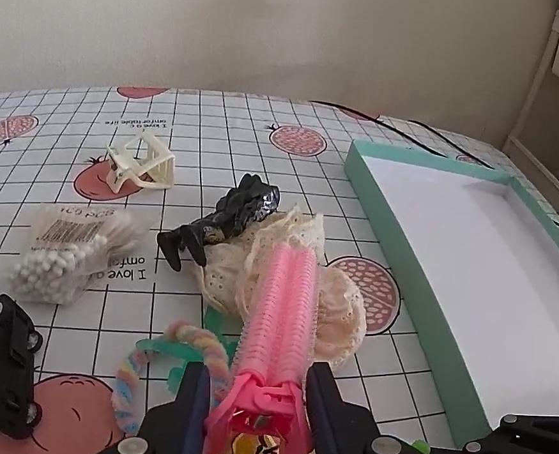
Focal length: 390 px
Taking depth into account, what's the distance between the point at (356, 145) and the point at (523, 25) (millimeters)? Roughly is fine.
482
Let me know the depth of the point at (356, 145). Report lengths in millimeters. Roughly is fine.
361
Compute the depth of the point at (6, 149) in camera coordinates. Report lengths in millimeters. Roughly is fine.
317
Which is further off, the point at (184, 348) or the point at (120, 218)?
point at (120, 218)
Using depth, how far is the point at (184, 348) from the point at (6, 149) (millimeters)? Roughly is fine.
298
Give the depth of the point at (523, 25) relative to the camera. Report lengths in millimeters. Roughly is fine.
522
Ranking the point at (393, 314) and the point at (89, 378) by distance from the camera, which comes out farther?
point at (393, 314)
